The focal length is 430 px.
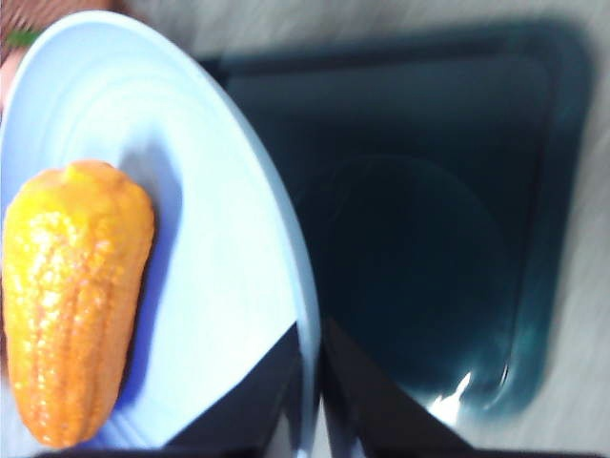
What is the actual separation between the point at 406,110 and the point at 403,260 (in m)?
0.073

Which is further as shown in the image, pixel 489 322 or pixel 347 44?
pixel 347 44

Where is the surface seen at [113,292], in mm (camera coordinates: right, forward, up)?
(-73, 158, -24)

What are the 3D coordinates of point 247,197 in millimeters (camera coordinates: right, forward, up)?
(-20, 135, 9)

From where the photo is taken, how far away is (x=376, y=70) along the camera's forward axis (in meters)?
0.220

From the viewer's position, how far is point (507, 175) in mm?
183

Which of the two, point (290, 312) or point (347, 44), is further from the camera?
point (347, 44)

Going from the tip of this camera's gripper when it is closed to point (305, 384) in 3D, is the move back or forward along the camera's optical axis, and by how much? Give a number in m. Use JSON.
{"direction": "back", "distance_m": 0.025}

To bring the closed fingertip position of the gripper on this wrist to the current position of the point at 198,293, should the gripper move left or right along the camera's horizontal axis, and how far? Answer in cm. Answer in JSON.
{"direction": "left", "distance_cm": 4.4}

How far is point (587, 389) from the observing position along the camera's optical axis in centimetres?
16.5

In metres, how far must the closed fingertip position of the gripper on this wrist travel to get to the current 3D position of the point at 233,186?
0.053

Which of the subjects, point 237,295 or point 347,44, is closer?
point 237,295

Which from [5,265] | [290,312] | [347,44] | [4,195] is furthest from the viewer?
[347,44]

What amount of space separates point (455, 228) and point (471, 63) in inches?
2.93

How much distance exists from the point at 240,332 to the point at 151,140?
0.079 m

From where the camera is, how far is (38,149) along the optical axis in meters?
0.195

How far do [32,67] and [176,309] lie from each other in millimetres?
111

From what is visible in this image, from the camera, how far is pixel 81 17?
5.69 inches

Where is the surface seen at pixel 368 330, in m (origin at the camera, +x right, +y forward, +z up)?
(0.028, 0.213, -0.051)

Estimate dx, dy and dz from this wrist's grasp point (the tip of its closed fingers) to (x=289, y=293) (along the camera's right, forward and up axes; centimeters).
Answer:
(-0.8, 0.6, 1.0)

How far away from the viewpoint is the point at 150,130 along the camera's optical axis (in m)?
0.161

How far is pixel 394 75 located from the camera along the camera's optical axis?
214mm

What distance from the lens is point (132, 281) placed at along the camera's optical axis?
0.540ft

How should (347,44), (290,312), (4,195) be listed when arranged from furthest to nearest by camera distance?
(347,44), (4,195), (290,312)

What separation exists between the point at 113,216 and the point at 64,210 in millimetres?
15

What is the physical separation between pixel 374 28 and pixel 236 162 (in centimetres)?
13.5

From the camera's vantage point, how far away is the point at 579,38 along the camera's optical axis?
0.169 m
